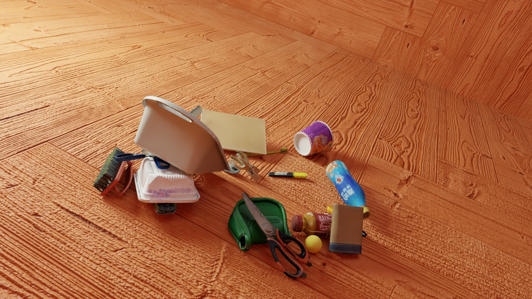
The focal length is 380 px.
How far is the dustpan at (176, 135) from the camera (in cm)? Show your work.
Edges: (140, 120), (229, 168)
Real span across the view ≈ 24.3 cm
Span in the image = √((229 − 140)² + (168 − 120)²) = 101 px
Distance = focal length × real span ÷ span in the image = 380 × 24.3 ÷ 101 = 91.4 cm
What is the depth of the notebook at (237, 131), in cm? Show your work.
Edges: (200, 120), (265, 131)
Real span across the view ≈ 20.7 cm
Span in the image = √((265 − 200)² + (131 − 120)²) = 66 px
Distance = focal length × real span ÷ span in the image = 380 × 20.7 ÷ 66 = 119.2 cm
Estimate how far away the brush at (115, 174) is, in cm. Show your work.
Edges: (123, 152), (100, 193)
Real span across the view ≈ 11.3 cm
Span in the image = √((123 − 100)² + (193 − 152)²) = 47 px
Distance = focal length × real span ÷ span in the image = 380 × 11.3 ÷ 47 = 91.4 cm
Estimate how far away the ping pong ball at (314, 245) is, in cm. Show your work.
Edges: (313, 235), (313, 253)
Real span across the view ≈ 4.3 cm
Span in the image = 253 − 235 = 18 px
Distance = focal length × real span ÷ span in the image = 380 × 4.3 ÷ 18 = 90.8 cm
